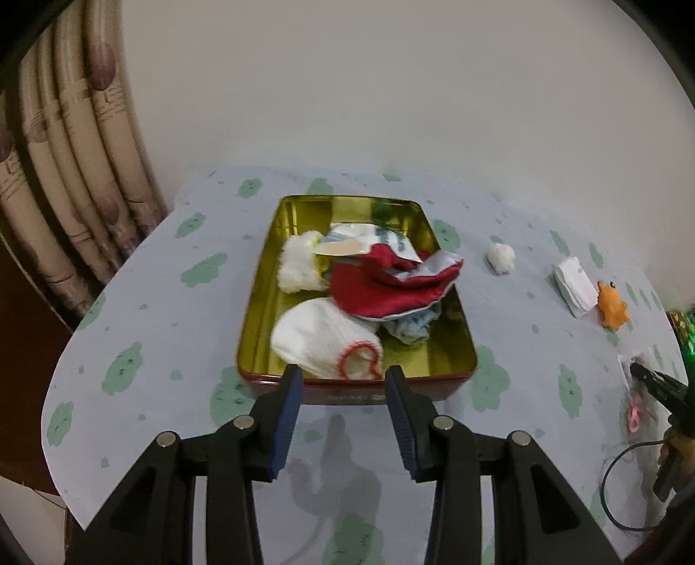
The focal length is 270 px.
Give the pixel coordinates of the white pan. This image doesn't seem to have a white pan in it.
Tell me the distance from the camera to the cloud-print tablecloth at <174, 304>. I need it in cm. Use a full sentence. The cloud-print tablecloth at <174, 304> is at a depth of 25.6 cm.
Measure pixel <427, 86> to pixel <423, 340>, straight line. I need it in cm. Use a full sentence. Pixel <427, 86> and pixel <423, 340> sit about 40.0 cm from each other.
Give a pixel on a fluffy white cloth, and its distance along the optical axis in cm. <298, 265>, 24.6 cm
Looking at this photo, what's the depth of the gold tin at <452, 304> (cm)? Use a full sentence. Relative to the camera, the gold tin at <452, 304> sits at a depth of 21.9 cm.
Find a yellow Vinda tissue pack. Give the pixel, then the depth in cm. There isn't a yellow Vinda tissue pack in this view.
